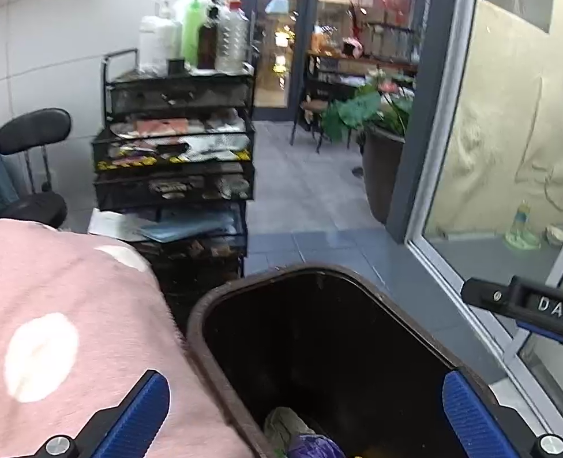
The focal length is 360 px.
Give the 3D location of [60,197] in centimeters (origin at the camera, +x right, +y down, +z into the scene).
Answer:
(-73.5, -12.5, 101.5)

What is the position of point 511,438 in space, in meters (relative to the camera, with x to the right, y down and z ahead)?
(0.056, 0.049, 0.061)

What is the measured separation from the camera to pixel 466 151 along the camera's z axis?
1497 mm

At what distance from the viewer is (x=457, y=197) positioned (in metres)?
1.61

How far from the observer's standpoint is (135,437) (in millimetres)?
80

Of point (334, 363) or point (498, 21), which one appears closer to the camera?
point (334, 363)

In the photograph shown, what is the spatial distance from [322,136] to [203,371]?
3601mm

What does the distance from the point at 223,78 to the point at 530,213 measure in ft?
6.54

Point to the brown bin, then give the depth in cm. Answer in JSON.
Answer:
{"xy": [247, 382], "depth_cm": 45.7}

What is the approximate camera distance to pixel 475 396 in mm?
82

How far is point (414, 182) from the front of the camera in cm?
158.5

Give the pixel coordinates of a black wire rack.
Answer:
(176,162)

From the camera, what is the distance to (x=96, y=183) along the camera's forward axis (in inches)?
24.64

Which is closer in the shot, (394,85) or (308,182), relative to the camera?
(394,85)

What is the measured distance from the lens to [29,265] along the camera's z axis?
276mm

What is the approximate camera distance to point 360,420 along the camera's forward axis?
1.448 feet

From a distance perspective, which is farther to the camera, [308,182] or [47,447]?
[308,182]

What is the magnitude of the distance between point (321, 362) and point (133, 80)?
69.3cm

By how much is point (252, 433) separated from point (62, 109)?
1.31 metres

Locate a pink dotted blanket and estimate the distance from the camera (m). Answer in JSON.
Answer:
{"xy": [34, 335], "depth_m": 0.210}

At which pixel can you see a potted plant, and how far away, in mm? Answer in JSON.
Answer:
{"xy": [375, 116], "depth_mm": 2128}
